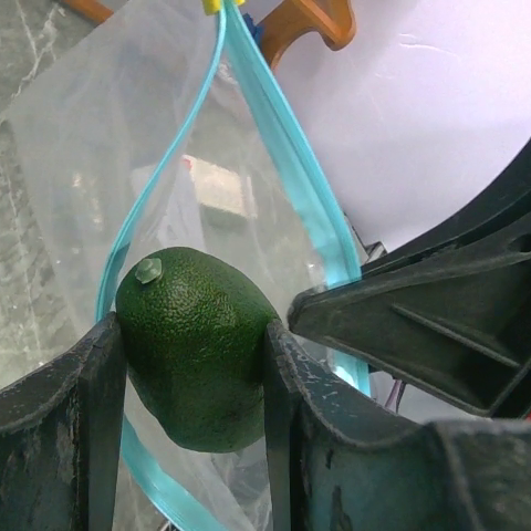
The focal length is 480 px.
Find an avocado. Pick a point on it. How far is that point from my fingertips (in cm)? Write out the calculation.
Where the fingertips would meet: pixel (199, 324), depth ≈ 14.9 cm
Avocado: pixel (194, 350), depth ≈ 12.9 cm
Ahead = object depth - fingertip depth = 12.9 - 14.9 = -2.0 cm
Right of the fingertips ≈ -0.1 cm
Down from the fingertips ≈ 0.5 cm
Total distance = √(ahead² + right² + down²) = √((-2.0)² + (-0.1)² + 0.5²) = 2.1 cm
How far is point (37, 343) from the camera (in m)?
0.356
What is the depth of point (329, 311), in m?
0.170
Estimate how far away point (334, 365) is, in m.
0.189
